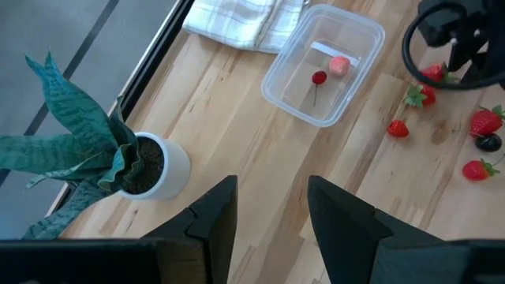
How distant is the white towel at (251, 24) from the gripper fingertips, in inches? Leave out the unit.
15.3
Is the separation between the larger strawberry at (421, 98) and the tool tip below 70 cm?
Yes
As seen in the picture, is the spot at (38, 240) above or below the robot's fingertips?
Below
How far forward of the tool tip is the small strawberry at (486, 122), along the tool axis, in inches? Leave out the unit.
8.9
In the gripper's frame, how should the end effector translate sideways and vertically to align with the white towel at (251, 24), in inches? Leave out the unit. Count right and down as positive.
[-0.7, -3.9]
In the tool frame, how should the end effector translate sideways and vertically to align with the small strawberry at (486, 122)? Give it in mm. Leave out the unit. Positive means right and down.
[293, 31]
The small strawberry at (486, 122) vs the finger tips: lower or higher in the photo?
Higher
